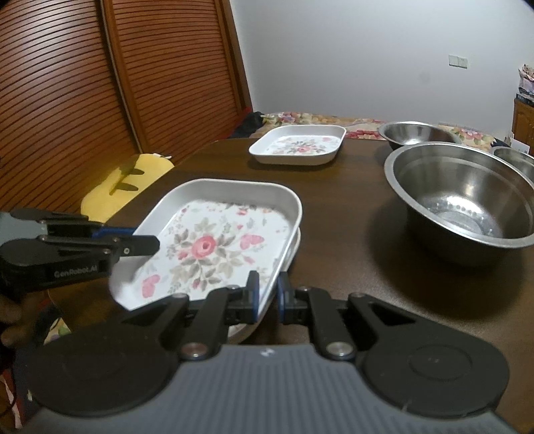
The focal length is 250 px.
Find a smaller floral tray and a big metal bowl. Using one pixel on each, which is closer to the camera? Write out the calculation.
Smaller floral tray: at (301, 145), depth ≈ 42.2 cm
Big metal bowl: at (470, 204), depth ≈ 20.6 cm
Depths: 20.6 < 42.2
Answer: big metal bowl
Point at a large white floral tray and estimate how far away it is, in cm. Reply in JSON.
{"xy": [217, 229], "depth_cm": 20.4}
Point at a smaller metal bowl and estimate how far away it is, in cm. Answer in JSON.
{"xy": [399, 134], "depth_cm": 35.0}
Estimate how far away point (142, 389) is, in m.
0.037
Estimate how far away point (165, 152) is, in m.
0.952
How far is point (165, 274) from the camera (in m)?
0.183
